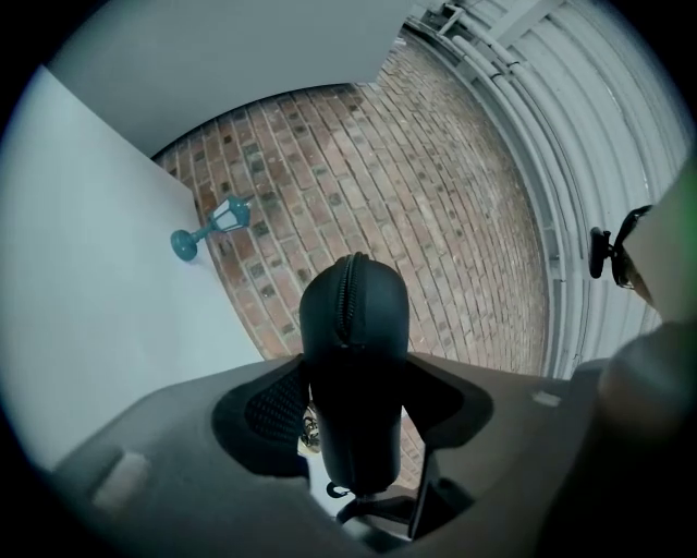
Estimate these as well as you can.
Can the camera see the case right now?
yes
